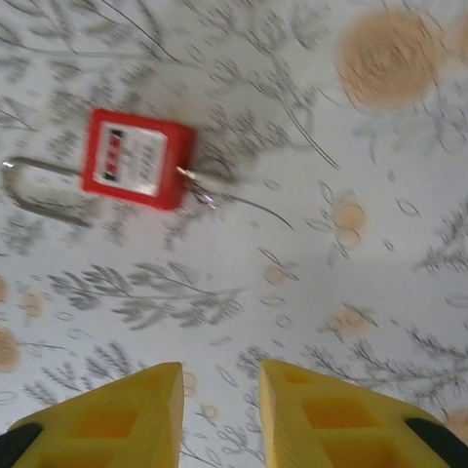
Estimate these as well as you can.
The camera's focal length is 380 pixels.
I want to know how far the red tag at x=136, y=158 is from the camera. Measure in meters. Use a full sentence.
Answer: The distance from the camera to the red tag at x=136, y=158 is 0.166 m.
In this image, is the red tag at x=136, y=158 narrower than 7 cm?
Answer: yes
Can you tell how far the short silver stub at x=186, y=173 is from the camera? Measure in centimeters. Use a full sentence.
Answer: In camera coordinates, the short silver stub at x=186, y=173 has a depth of 17.3 cm.
